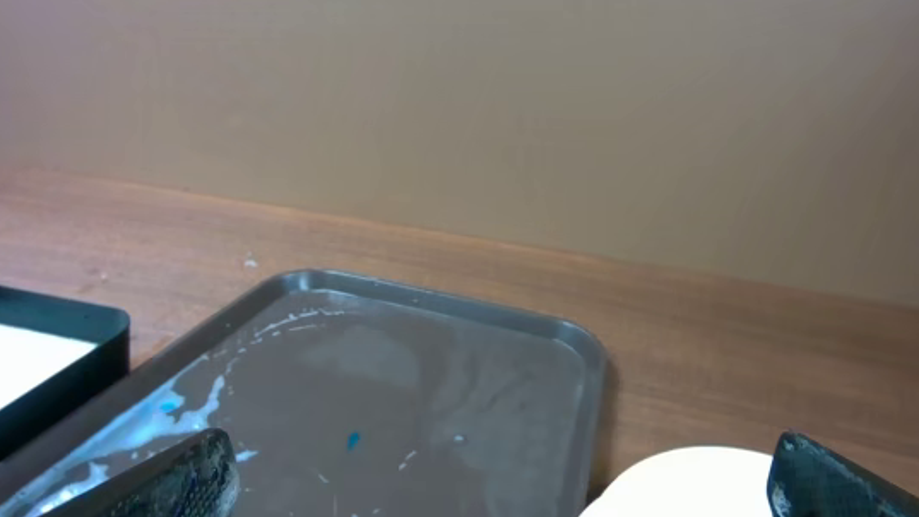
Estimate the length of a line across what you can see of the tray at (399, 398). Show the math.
Actual size ≈ 31.5 cm
Edge pixels: (77, 413), (597, 419)
Size in the image = √((597 - 77)² + (419 - 413)²) = 520 px
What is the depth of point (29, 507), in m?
0.278
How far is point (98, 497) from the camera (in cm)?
6.7
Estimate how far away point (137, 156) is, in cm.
69.0
